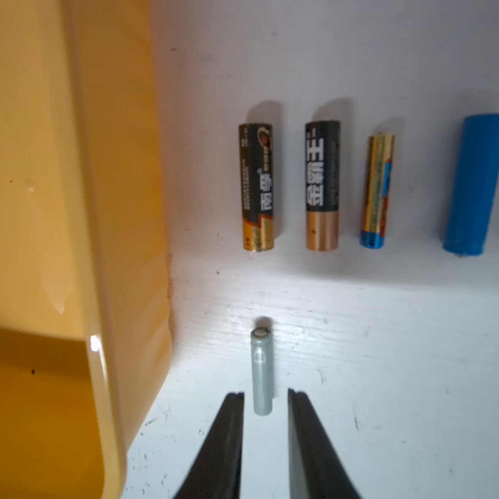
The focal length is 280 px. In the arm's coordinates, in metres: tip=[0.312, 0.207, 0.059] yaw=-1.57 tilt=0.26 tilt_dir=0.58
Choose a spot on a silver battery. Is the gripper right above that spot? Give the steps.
Silver battery: at (262, 372)
Spot straight below the gripper: (275, 336)
Gap right in the image ≈ -0.006 m
Gap up in the image ≈ -0.017 m
Image right, in the arm's axes = (cos(yaw), sin(yaw)) = (cos(-1.57), sin(-1.57)) = (0.001, -1.000)
Image up, in the arm's axes = (-sin(yaw), cos(yaw)) = (1.000, 0.001)
Move = gap right × image right + gap up × image up = -0.006 × (0.001, -1.000) + (-0.017) × (1.000, 0.001) = (-0.017, 0.006) m
Target = tip + move = (0.312, 0.207) + (-0.017, 0.006) = (0.295, 0.213) m
Distance to move = √((-0.017)² + 0.006²) = 0.018 m
Lined up (within 0.02 m)? 0.018 < 0.02, so yes
